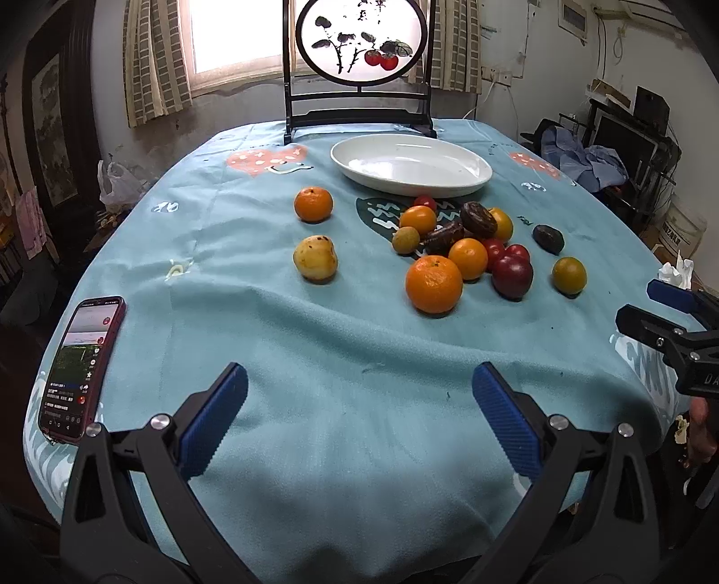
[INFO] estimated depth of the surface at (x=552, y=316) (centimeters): 20.6
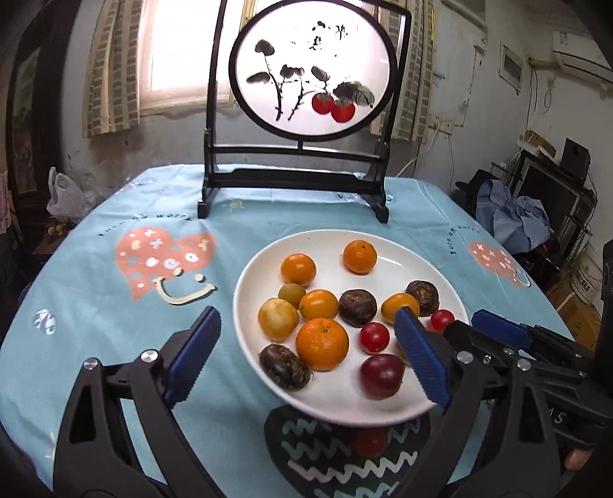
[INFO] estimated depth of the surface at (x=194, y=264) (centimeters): 28.2
